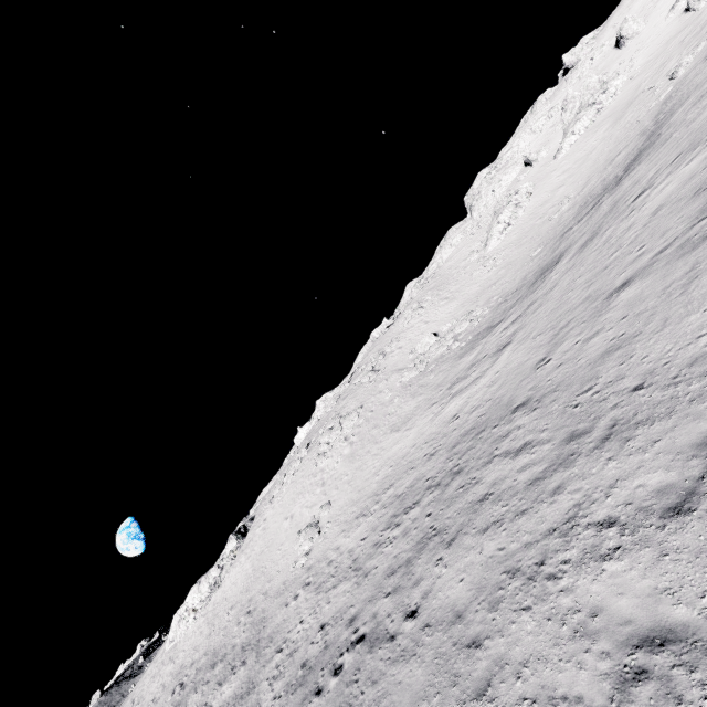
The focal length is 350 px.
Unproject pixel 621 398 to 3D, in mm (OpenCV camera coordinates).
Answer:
(7596, 1269, 10023)

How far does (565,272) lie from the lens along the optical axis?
22766 millimetres

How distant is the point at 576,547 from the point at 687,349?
20.0 ft

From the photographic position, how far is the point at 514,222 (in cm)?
4603

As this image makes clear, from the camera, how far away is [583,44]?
5834 cm

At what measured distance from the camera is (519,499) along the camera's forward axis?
1050 cm

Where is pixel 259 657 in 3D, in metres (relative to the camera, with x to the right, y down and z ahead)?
(-5.43, 17.50, 20.33)

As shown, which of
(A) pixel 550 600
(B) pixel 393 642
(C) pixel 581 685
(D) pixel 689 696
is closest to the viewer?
(D) pixel 689 696

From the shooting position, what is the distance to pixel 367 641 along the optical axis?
472 inches

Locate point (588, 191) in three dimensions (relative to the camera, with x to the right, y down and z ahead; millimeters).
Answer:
(22827, -15737, 34375)

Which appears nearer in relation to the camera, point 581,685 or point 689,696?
point 689,696

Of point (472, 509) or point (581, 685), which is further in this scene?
point (472, 509)

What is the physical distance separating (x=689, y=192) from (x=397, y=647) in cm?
2142

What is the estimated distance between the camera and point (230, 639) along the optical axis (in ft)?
86.3

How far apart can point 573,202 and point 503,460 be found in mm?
34434

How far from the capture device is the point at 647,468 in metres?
7.69

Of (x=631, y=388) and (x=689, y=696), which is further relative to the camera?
(x=631, y=388)

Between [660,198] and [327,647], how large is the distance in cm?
2606

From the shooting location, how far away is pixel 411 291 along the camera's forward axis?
209ft

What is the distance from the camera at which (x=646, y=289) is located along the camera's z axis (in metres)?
13.0

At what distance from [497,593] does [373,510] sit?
46.4 ft

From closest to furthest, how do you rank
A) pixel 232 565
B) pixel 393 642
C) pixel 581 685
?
pixel 581 685 < pixel 393 642 < pixel 232 565

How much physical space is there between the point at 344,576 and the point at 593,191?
37718mm
